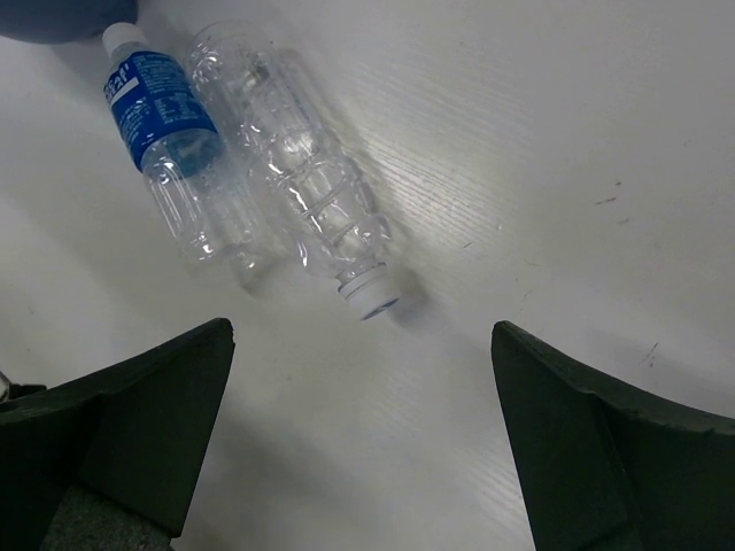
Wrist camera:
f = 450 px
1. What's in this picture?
Two clear plastic bottles with white caps, one with a blue label, lie side by side on a scuffed white surface, with dark gripper fingers at the bottom and part of a rounded blue object at the top left.
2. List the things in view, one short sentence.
A blue-labelled clear bottle, an unlabelled clear bottle, part of a rounded blue object, a white surface and two dark gripper fingers.
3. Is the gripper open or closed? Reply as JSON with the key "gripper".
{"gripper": "open"}
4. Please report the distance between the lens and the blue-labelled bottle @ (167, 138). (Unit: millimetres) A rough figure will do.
~298 mm
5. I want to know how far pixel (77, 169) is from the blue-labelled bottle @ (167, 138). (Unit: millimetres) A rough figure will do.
~177 mm
